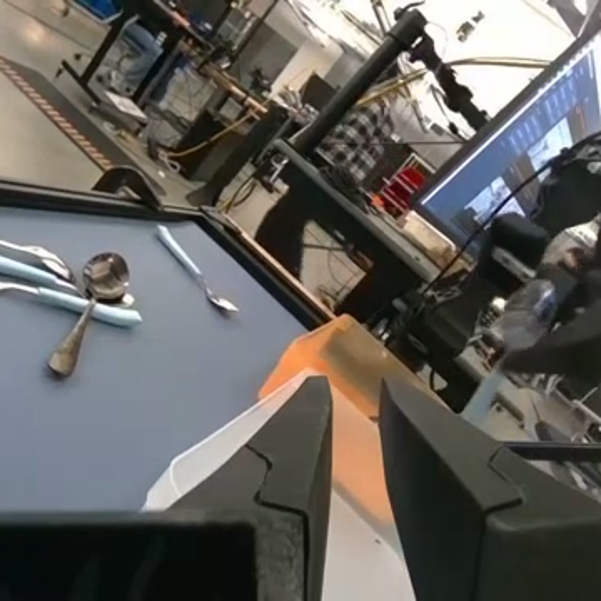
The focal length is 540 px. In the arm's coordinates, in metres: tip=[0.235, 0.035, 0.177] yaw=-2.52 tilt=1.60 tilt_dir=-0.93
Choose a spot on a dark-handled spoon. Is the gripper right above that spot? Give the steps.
Dark-handled spoon: pixel (106, 274)
Spot straight below the gripper: below the image
Gap right in the image ≈ -0.099 m
Gap up in the image ≈ 0.354 m
Image right, in the arm's axes = (cos(yaw), sin(yaw)) = (cos(-2.52), sin(-2.52)) = (-0.813, -0.582)
Image up, in the arm's axes = (-sin(yaw), cos(yaw)) = (0.582, -0.813)
Move = gap right · image right + gap up · image up = -0.099 · (-0.813, -0.582) + 0.354 · (0.582, -0.813) = (0.287, -0.230) m
Goal = tip + move = (0.235, 0.035) + (0.287, -0.230) = (0.522, -0.195) m
Length of the move = √(0.287² + (-0.230)²) = 0.368 m
Lined up (within 0.02 m)? 0.368 ≥ 0.02, so no
